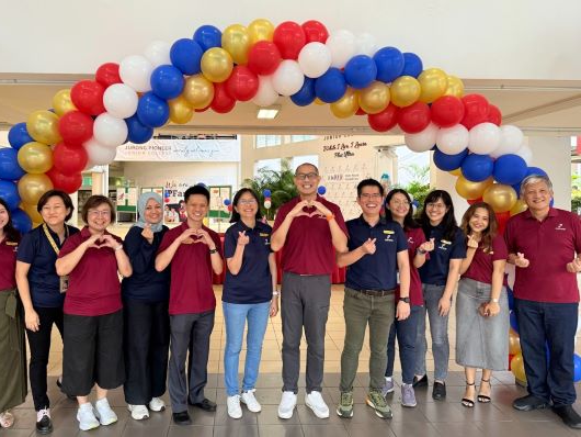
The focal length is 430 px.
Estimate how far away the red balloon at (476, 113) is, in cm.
295.1
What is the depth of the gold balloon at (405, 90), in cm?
279.3
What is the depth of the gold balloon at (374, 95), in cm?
283.4
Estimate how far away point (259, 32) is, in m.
2.709
